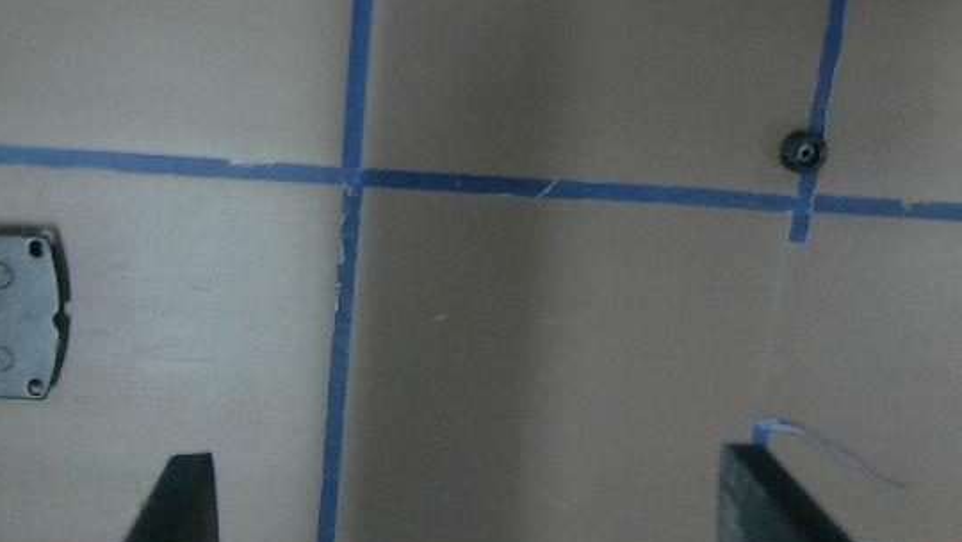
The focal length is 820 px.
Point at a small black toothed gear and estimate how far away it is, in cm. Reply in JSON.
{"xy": [806, 148], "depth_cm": 40.3}
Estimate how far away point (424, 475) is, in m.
0.426
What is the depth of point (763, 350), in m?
0.425
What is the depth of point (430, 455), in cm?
42.4
